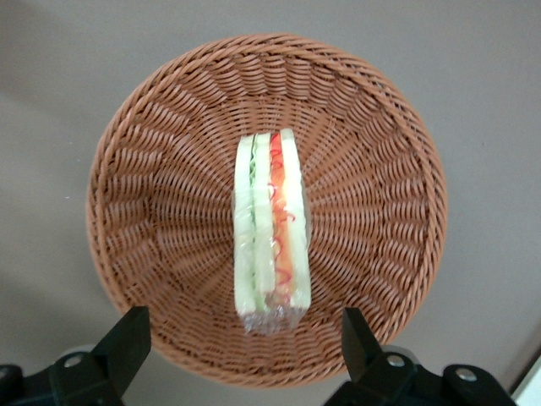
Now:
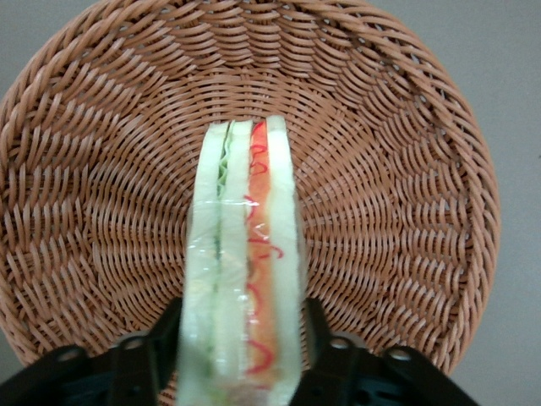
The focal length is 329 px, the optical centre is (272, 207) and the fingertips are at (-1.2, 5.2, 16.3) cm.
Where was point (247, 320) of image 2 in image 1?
[275, 257]
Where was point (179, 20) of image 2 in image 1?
[218, 70]
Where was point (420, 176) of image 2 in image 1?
[391, 164]
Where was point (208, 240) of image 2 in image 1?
[247, 212]
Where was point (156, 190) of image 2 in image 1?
[203, 187]
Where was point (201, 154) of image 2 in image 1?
[237, 158]
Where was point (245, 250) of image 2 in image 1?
[271, 217]
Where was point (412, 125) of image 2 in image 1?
[381, 129]
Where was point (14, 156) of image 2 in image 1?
[111, 168]
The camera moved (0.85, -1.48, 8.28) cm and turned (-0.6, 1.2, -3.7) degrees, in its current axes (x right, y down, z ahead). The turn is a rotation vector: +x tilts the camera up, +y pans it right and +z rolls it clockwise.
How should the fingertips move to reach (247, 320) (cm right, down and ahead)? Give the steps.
Match in image 1: (275, 257)
Lens distortion: small
Without the rotation = (275, 257) rotated by (0.6, -1.2, 3.7) degrees = (265, 253)
Shift in y = 253 - 320 = -67 px
Pixels from centre = 253 - 207 = 46 px
Depth = (focal length × move down - pixels from centre × move ahead) / shift = (329 × (-1.48) - 46 × 8.28) / (-67) = (-486.92 - 380.88) / (-67) = -867.8 / (-67) = 13.0 cm
Right of the camera = (x - centre x) × depth / focal length = (247 - 272) × 13.0 / 329 = -1.0 cm
Down from the camera = (y - centre y) × depth / focal length = (320 - 207) × 13.0 / 329 = 4.5 cm
Offset = (right, down, depth) - fingertips = (-1.0, 4.5, 13.0) - (-1.2, 5.2, 16.3) = (0.2, -0.7, -3.3) cm
Would closing now pinch that exact spot? maybe
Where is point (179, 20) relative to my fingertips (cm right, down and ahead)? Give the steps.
Match in image 1: (218, 70)
Lens distortion: small
Without the rotation = (218, 70) rotated by (0.6, -1.2, 3.7) degrees = (220, 62)
Shift in y = 62 - 20 = 42 px
Pixels from centre = 62 - 207 = -145 px
Depth = (focal length × move down - pixels from centre × move ahead) / shift = (329 × (-1.48) - (-145) × 8.28) / 42 = (-486.92 - (-1200.6)) / 42 = 713.68 / 42 = 17.0 cm
Right of the camera = (x - centre x) × depth / focal length = (179 - 272) × 17.0 / 329 = -4.8 cm
Down from the camera = (y - centre y) × depth / focal length = (20 - 207) × 17.0 / 329 = -9.7 cm
Offset = (right, down, depth) - fingertips = (-4.8, -9.7, 17.0) - (-1.2, 5.2, 16.3) = (-3.6, -14.9, 0.7) cm
Would closing now pinch that exact spot? no
